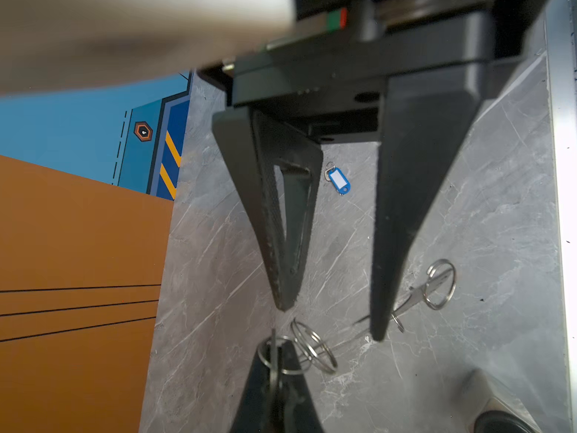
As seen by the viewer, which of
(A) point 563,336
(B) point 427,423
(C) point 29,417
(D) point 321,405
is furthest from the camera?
(C) point 29,417

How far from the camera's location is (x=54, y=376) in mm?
438

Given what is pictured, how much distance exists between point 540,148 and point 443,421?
32.5cm

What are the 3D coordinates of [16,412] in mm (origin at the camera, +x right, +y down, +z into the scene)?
(-455, 307, 397)

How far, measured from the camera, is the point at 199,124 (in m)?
0.646

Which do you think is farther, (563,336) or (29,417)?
(29,417)

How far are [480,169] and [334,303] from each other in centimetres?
26.2

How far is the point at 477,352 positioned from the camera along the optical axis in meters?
0.309

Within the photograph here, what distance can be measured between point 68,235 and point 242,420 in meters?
0.567

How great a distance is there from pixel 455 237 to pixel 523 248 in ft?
0.212

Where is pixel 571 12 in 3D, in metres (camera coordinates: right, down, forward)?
(0.343, -0.232, 0.320)

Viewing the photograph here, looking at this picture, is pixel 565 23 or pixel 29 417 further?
pixel 29 417

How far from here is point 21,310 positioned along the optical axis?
0.400m

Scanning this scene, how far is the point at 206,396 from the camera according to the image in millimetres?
492

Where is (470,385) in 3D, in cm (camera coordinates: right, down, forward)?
(20.3, 17.7, 29.3)

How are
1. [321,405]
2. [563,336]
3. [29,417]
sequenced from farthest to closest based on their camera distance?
[29,417] > [321,405] > [563,336]

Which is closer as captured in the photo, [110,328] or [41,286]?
[41,286]

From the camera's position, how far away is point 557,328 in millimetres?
282

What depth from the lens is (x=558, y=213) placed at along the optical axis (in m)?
0.297

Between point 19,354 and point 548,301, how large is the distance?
755mm

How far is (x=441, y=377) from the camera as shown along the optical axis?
32.1 centimetres

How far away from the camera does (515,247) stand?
1.010 ft

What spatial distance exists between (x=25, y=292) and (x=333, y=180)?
554 millimetres
